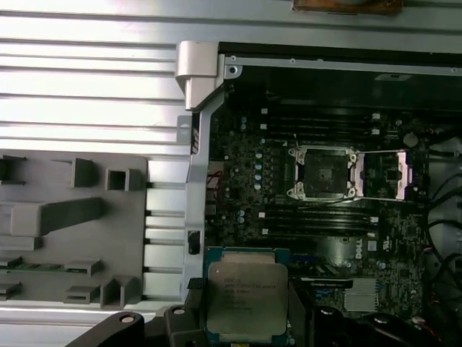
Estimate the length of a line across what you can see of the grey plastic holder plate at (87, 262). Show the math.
Actual size ~ 20.2 cm
Opposite edges: (67, 302), (74, 152)
Size in pixels = sqrt((74 - 67)**2 + (302 - 152)**2) = 150 px
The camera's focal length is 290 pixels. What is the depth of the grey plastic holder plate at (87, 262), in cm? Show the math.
Distance = focal length * actual size / size in pixels = 290 * 20.2 / 150 = 39.1 cm
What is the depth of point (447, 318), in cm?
37.7
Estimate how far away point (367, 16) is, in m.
0.41
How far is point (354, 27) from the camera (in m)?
0.41
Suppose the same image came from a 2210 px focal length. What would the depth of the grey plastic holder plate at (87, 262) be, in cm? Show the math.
Distance = focal length * actual size / size in pixels = 2210 * 20.2 / 150 = 297.6 cm
